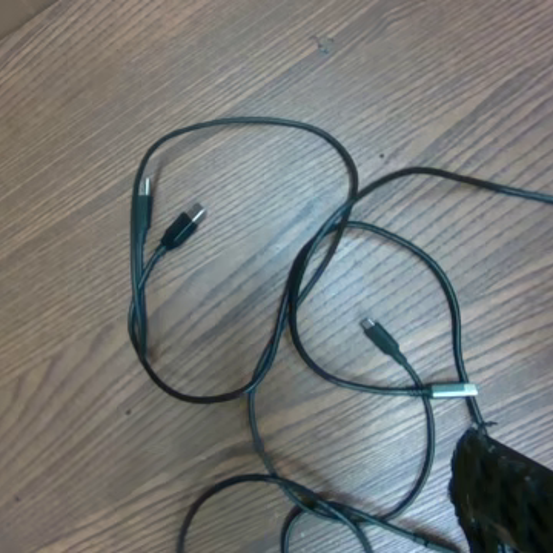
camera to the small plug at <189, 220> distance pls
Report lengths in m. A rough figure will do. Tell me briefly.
Around 0.38 meters.
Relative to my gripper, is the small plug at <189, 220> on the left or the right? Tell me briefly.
Left.
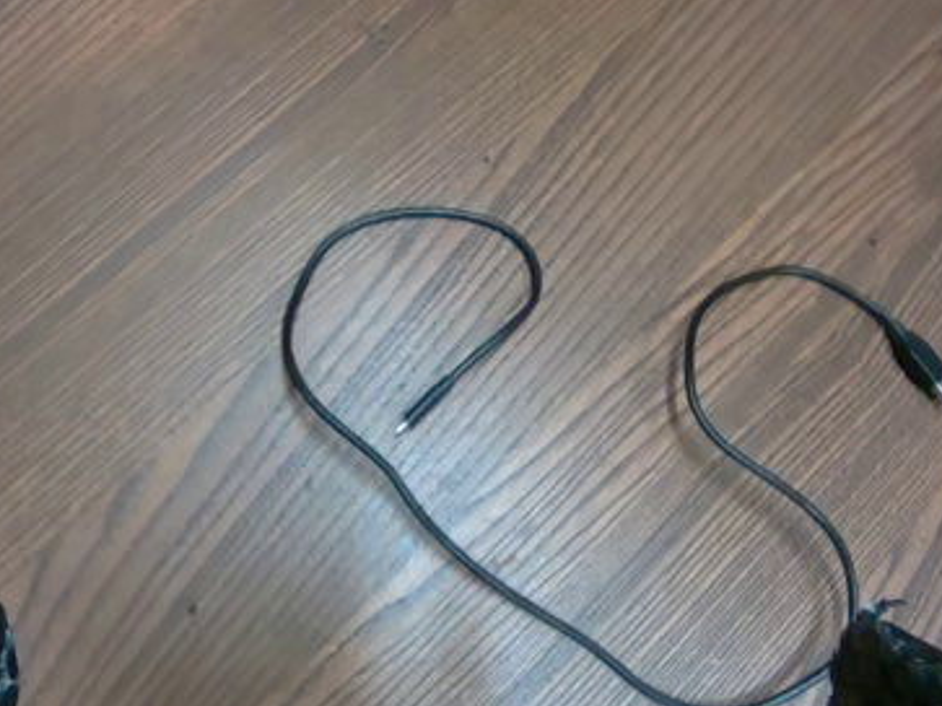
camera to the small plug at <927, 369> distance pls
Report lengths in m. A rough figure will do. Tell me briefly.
Around 0.44 meters.
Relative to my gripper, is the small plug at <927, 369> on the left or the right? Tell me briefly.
Right.
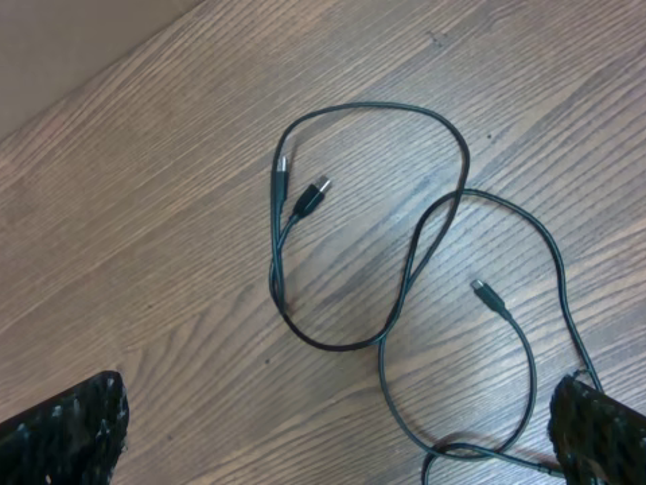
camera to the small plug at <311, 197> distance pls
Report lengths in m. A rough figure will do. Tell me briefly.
Around 0.38 meters.
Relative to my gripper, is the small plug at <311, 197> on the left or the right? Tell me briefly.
Left.
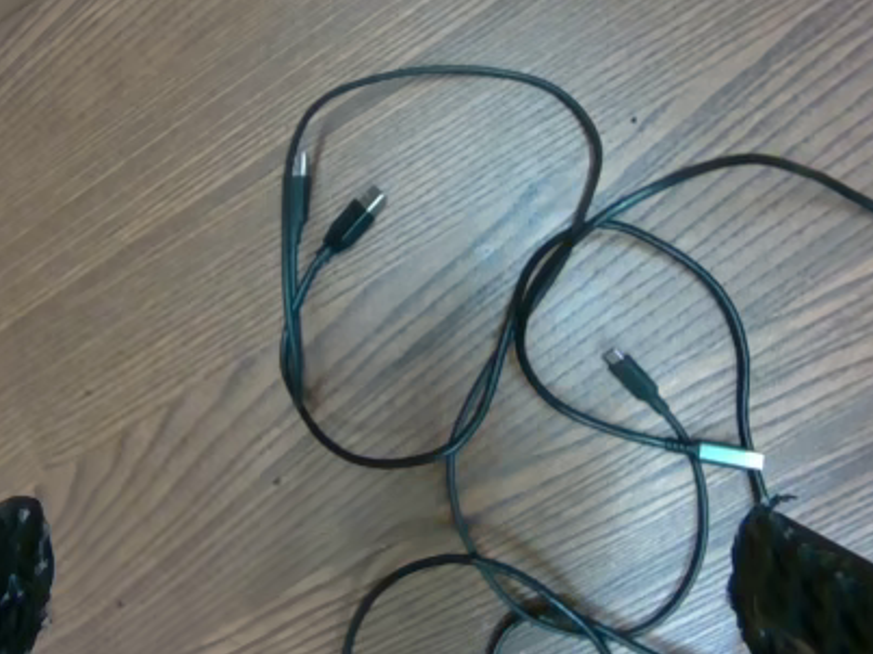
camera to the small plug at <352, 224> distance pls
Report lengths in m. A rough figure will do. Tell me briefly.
Around 0.38 meters.
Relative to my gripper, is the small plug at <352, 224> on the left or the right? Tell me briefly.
Left.
